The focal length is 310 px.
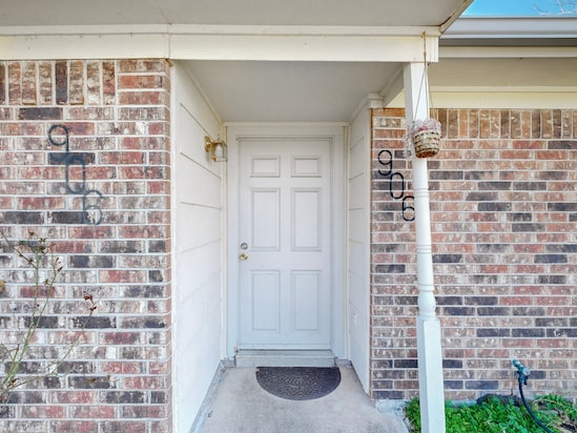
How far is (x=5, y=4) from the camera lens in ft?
4.63

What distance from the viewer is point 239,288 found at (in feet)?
9.71

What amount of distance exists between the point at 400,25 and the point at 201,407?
8.65 feet

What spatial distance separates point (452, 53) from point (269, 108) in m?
1.30

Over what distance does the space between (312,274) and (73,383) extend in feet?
6.40

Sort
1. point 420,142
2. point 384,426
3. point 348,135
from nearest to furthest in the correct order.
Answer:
point 420,142, point 384,426, point 348,135

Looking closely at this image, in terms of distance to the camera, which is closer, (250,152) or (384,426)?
(384,426)

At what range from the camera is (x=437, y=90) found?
228 centimetres

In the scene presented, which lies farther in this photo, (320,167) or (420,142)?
(320,167)

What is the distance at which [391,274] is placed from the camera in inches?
88.0

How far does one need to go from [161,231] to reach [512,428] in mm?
2514

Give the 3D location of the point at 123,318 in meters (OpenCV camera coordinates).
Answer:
(-0.88, 0.54, 1.63)

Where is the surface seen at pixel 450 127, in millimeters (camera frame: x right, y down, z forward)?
(1157, -637, 2293)

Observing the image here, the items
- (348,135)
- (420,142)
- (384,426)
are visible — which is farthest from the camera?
(348,135)

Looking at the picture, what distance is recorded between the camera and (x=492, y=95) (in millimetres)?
2296

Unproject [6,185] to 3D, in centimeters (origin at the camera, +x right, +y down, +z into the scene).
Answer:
(-150, -17, 162)

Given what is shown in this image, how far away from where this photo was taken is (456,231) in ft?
7.47

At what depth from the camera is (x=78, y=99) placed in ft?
5.37

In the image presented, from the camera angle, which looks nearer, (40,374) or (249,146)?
(40,374)

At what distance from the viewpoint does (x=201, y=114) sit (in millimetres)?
2210

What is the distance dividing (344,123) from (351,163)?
0.39m

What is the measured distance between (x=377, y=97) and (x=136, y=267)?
75.0 inches

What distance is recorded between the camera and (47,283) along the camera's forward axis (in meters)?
1.61
